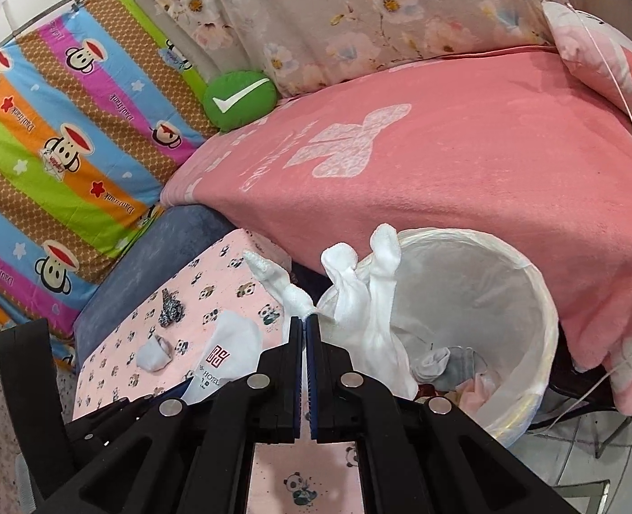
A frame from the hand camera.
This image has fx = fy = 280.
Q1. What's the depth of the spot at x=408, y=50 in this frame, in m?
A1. 0.692m

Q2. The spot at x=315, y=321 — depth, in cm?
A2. 12.3cm

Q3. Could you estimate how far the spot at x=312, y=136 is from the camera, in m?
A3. 0.618m

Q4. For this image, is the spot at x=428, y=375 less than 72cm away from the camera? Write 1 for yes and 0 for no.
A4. 1

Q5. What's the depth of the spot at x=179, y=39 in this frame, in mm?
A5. 889mm

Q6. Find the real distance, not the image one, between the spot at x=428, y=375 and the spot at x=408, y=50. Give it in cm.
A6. 91.5cm

